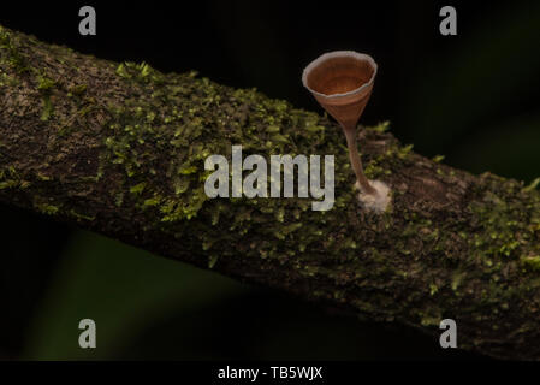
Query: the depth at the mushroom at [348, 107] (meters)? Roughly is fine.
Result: 0.22 m.
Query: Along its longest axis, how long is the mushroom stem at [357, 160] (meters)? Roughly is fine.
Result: 0.02 m.
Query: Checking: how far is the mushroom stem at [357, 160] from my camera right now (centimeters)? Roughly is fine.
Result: 23 cm.
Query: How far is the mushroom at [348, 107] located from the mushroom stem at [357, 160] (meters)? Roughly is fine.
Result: 0.02 m.
